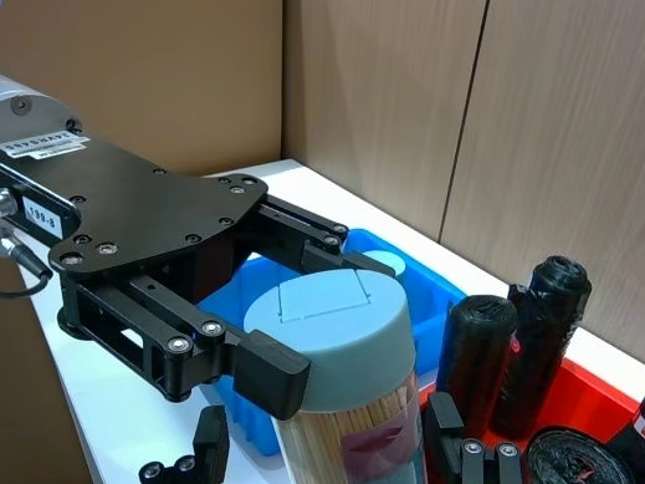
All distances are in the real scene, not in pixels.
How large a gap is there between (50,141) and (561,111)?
0.491 m

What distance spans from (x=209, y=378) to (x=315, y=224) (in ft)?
0.245

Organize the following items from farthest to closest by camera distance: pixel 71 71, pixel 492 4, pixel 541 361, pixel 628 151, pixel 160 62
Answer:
pixel 160 62 → pixel 71 71 → pixel 492 4 → pixel 628 151 → pixel 541 361

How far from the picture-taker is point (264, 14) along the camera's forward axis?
81.6 centimetres

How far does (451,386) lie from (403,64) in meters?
0.493

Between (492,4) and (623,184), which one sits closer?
(623,184)

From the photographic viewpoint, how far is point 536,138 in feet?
1.792

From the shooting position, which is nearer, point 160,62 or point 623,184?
point 623,184

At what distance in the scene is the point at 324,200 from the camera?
2.643ft

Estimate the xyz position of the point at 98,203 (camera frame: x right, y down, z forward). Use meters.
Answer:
(-0.074, -0.013, 0.160)

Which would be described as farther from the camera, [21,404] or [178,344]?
[21,404]

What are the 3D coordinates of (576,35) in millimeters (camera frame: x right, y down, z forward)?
(248, -202, 486)

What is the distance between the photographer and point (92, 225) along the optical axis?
14.9cm

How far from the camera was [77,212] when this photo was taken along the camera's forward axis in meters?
0.156

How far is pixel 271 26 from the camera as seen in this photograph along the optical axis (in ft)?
2.736

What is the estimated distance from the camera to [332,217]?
0.759m

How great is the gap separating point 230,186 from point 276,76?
0.744 meters

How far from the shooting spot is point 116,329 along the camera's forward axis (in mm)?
135

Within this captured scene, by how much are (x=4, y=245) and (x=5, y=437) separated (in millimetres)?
807

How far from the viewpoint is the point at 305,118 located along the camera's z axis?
883mm

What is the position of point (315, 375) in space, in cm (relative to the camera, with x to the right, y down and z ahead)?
(-0.2, 3.5, 12.8)

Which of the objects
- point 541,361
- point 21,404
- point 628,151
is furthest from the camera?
point 21,404

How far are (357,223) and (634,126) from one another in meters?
0.377
